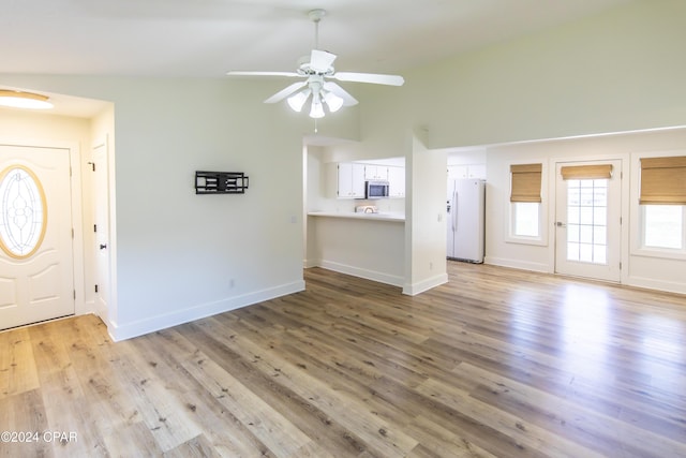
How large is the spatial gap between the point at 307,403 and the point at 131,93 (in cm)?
343

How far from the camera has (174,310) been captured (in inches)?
161

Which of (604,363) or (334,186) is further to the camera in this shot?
(334,186)

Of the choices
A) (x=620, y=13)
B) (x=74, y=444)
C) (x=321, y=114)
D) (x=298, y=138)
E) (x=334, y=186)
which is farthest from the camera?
(x=334, y=186)

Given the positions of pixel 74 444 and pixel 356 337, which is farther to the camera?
pixel 356 337

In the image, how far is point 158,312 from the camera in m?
3.95

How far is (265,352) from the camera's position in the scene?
3.40m

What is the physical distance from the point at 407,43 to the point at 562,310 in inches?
149

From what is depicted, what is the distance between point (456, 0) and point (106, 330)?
479 centimetres

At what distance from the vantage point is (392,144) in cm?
588

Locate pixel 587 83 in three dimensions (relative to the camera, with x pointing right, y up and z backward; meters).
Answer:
(2.64, 1.57, -3.81)

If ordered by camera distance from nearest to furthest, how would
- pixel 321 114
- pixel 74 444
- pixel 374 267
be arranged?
1. pixel 74 444
2. pixel 321 114
3. pixel 374 267

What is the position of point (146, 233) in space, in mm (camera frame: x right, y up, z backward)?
(-2108, -46, -3791)

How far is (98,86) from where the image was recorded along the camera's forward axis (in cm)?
342

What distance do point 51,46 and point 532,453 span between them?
4128mm

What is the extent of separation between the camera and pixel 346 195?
730 centimetres

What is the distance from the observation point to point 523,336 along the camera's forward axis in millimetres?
3744

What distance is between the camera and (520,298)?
5.03 meters

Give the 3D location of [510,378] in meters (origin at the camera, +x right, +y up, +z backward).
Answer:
(1.38, -1.23, -2.91)

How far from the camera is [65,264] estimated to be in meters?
4.29

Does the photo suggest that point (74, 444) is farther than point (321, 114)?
No

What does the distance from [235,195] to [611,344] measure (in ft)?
14.6

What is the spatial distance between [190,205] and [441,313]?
3309 millimetres
